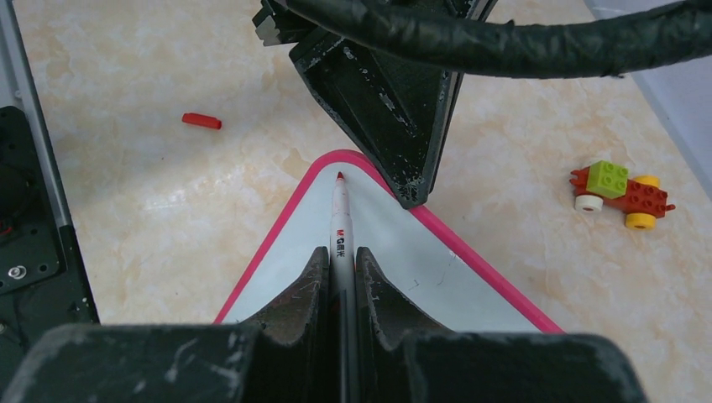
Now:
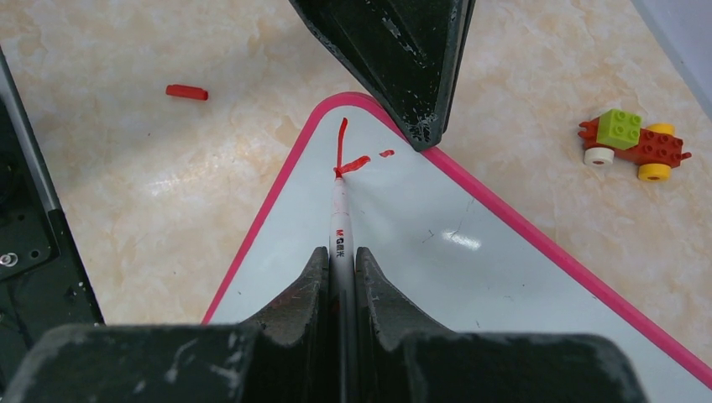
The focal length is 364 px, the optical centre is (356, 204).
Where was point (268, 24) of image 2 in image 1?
[282, 62]
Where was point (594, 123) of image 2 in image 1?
[584, 172]
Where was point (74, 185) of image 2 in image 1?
[87, 202]
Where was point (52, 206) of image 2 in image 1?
[64, 222]
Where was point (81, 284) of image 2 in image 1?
[84, 299]
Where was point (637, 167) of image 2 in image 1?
[625, 215]
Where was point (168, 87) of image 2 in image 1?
[184, 115]
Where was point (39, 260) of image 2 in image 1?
[46, 274]
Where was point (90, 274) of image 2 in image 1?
[94, 290]
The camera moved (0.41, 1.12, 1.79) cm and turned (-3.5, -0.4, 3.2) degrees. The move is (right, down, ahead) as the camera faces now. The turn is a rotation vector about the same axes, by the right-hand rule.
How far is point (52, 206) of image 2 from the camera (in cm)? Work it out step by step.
Same point in image 1: (64, 222)
Lens distortion: small
Corrected for the turn = (64, 222) rotated by (3.5, 0.4, -3.2) degrees = (70, 216)
Parallax in x = 70 - 52 = 18 px
Pixels from centre = 70 - 356 = -286 px
Depth = (focal length × move right - pixels from centre × move ahead) / parallax = (364 × 0.41 - (-286) × 1.79) / 18 = (149.24 - (-511.94)) / 18 = 661.18 / 18 = 36.7 cm
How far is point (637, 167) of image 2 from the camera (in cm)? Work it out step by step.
Same point in image 1: (625, 215)
Lens distortion: small
Corrected for the turn = (625, 215) rotated by (3.5, 0.4, -3.2) degrees = (629, 178)
Parallax in y = 178 - 167 = 11 px
Pixels from centre = 178 - 204 = -26 px
Depth = (focal length × move down - pixels from centre × move ahead) / parallax = (364 × 1.12 - (-26) × 1.79) / 11 = (407.68 - (-46.54)) / 11 = 454.22 / 11 = 41.3 cm
